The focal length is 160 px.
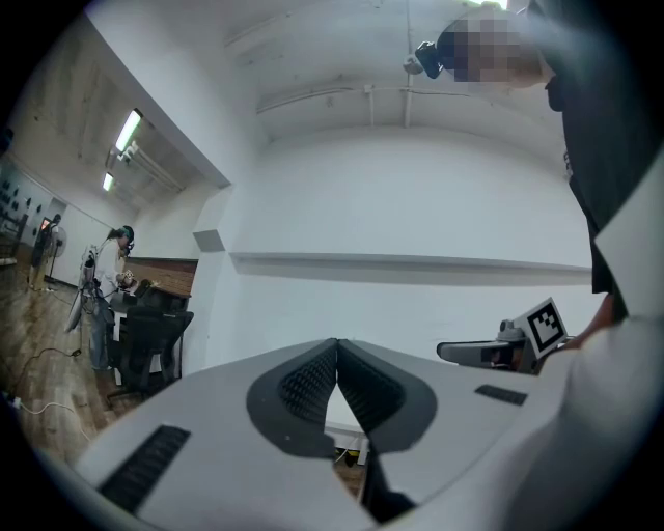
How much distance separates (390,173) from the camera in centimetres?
113.7

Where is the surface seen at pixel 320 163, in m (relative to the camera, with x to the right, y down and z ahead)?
(-0.138, -0.961, 1.341)

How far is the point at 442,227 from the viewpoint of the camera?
2.987ft

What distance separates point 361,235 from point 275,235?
65.0 cm

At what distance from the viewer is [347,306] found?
103.9 cm

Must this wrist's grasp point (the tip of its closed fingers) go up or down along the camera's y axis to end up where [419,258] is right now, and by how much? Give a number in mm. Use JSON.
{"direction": "up", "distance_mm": 87}

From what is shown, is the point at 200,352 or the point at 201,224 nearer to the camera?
the point at 200,352

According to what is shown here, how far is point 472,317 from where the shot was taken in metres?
0.83

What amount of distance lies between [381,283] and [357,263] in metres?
0.22

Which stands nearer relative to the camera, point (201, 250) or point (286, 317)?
point (286, 317)

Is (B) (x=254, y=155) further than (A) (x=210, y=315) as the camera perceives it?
Yes

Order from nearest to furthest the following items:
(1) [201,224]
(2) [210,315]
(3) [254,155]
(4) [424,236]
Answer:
1. (4) [424,236]
2. (2) [210,315]
3. (1) [201,224]
4. (3) [254,155]

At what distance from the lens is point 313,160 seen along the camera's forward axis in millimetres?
1378

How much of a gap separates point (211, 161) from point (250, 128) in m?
0.76

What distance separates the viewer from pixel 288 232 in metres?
1.14

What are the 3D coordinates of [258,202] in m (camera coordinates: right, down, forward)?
(-0.710, -0.576, 1.333)

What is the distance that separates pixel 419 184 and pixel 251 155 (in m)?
1.78

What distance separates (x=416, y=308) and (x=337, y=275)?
1.916ft

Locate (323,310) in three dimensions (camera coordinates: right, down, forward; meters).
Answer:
(-0.080, 0.326, 1.065)

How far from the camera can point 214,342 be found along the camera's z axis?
102.0 cm

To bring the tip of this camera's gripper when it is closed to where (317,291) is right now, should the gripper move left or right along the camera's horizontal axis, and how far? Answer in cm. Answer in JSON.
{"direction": "left", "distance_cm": 12.8}

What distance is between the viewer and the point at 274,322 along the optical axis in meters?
1.11

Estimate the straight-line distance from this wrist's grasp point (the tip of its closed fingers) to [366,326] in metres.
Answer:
0.95

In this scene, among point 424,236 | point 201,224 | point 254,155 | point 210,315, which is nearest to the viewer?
point 424,236

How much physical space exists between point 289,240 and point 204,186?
216.9 centimetres

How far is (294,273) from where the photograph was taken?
3.929 ft

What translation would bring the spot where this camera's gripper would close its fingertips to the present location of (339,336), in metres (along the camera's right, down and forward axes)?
(0.026, 0.430, 0.876)
